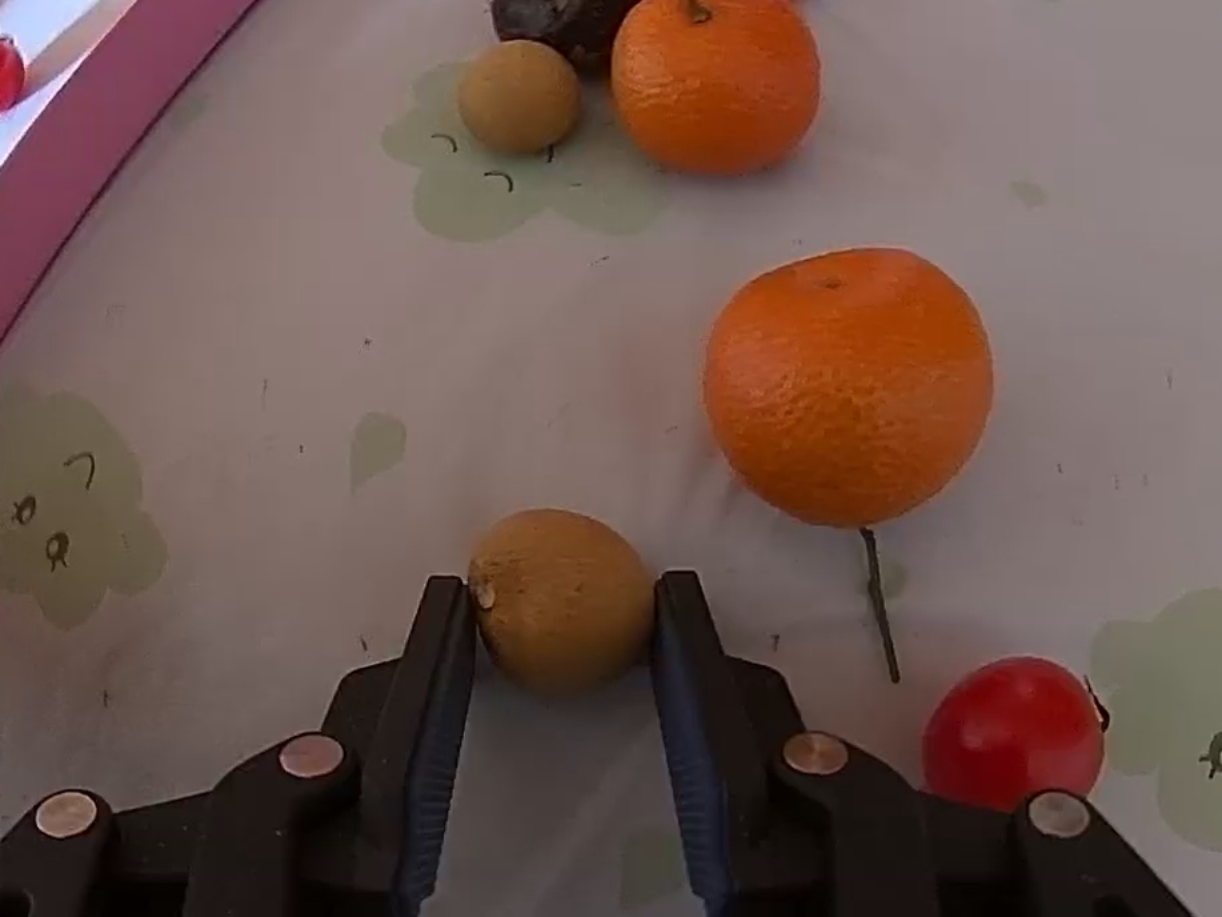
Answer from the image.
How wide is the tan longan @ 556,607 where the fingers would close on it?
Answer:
The tan longan @ 556,607 is roughly 2.5 centimeters across.
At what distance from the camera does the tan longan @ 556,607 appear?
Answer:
Relative to the camera, the tan longan @ 556,607 sits at a depth of 10.7 centimeters.
